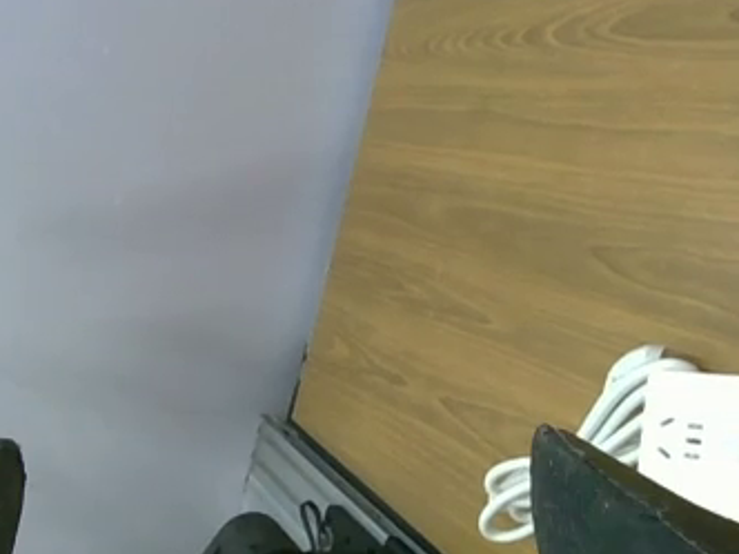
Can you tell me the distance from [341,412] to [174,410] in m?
0.209

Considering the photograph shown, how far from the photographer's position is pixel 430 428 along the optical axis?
689 millimetres

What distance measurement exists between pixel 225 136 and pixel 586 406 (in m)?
0.477

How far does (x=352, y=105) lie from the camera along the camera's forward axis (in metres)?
0.928

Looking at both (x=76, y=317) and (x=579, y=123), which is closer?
(x=579, y=123)

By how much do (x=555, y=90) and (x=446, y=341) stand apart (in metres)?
0.202

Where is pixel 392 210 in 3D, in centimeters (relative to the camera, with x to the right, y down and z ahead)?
(2.0, -5.9, 79.6)

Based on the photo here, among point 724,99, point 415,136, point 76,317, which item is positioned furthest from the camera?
point 76,317

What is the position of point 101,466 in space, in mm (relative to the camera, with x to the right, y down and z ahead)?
(-280, 198, 892)

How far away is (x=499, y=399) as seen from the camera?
2.047ft

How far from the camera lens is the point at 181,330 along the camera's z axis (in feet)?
2.947

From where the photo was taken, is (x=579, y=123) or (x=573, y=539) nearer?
(x=573, y=539)

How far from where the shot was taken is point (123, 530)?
0.919 metres

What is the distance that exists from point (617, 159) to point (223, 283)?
464mm

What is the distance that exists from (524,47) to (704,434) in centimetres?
38.2

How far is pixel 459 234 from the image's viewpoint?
0.702 metres

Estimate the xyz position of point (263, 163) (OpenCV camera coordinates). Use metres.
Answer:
(-0.108, -0.114, 0.899)

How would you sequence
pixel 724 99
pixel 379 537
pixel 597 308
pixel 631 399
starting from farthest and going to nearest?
pixel 379 537, pixel 597 308, pixel 724 99, pixel 631 399

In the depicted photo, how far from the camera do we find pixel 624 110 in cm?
57.1

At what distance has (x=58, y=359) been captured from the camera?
0.847 metres

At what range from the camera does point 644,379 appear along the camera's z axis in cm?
47.0

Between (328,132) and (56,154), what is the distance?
0.905 feet
